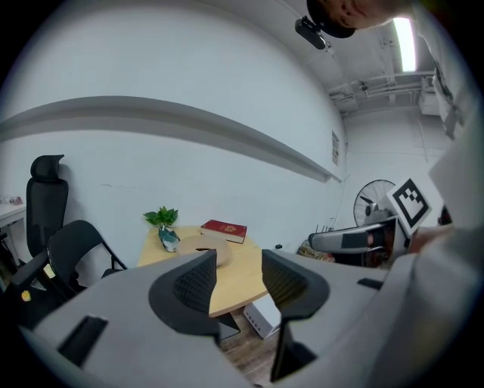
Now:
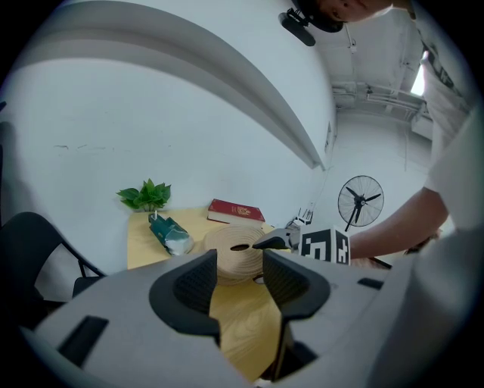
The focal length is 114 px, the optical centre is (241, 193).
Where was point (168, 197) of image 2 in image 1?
[175, 218]
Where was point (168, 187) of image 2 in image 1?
[176, 211]
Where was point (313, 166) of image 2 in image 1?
[325, 180]
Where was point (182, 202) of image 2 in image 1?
[188, 222]
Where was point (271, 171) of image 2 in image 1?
[267, 193]
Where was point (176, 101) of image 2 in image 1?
[176, 154]
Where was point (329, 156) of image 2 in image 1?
[343, 166]
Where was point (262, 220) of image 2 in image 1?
[242, 236]
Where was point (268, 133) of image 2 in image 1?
[256, 161]
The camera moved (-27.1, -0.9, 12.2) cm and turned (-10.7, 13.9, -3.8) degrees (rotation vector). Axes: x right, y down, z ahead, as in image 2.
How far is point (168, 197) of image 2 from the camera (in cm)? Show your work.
In image 1: (175, 218)
Lens distortion: too large to triangulate
Depth ≈ 46.0 cm
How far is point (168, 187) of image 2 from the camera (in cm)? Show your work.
In image 1: (176, 211)
Lens distortion: too large to triangulate
Depth ≈ 46.1 cm
